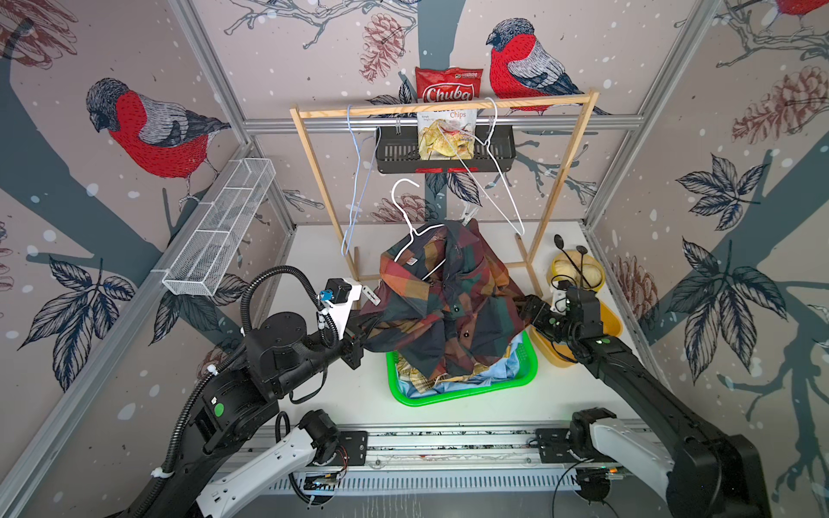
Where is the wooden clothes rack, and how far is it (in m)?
(349, 256), 0.963 m
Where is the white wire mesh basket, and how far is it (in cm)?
(208, 241), 76.4 cm
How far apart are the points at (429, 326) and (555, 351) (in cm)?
30.3
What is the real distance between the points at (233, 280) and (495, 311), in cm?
75.8
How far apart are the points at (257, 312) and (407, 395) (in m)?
0.603
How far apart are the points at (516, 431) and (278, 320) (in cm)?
66.8
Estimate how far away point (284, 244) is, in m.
1.240
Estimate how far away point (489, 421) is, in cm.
80.1
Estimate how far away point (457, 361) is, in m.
0.725
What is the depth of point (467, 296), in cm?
73.7
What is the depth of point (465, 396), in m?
0.739
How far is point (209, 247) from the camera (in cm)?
75.1
